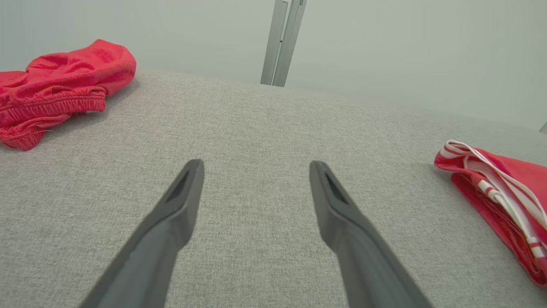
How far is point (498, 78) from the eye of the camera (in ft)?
2.765

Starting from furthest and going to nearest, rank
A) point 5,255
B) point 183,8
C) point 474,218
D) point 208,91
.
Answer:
point 183,8 → point 208,91 → point 474,218 → point 5,255

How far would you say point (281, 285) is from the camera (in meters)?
0.180

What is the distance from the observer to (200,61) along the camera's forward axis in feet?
2.342

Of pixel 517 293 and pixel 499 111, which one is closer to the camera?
pixel 517 293

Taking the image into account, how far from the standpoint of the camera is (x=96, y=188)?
200 mm

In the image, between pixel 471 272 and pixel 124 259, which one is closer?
pixel 124 259

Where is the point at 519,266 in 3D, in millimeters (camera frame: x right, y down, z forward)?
(215, 99, 240)

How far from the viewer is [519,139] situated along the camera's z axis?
0.503m

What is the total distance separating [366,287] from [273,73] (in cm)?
74.4

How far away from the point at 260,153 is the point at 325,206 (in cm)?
19.6

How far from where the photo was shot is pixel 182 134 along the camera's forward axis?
277 millimetres

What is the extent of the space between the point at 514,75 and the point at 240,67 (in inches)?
32.94

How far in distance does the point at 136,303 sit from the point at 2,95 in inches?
10.13

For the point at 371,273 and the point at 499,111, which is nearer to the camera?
the point at 371,273

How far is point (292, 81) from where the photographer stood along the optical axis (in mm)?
779

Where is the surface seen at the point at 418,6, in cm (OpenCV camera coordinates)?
(36.8, -37.6, 69.3)

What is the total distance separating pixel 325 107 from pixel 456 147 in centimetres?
17.8

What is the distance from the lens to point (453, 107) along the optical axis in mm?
889

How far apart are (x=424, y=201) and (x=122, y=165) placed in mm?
294

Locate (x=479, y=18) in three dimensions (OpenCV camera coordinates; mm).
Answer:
(547, -361, 728)

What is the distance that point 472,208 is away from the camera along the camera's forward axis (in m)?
0.285

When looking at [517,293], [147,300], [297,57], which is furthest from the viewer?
[297,57]
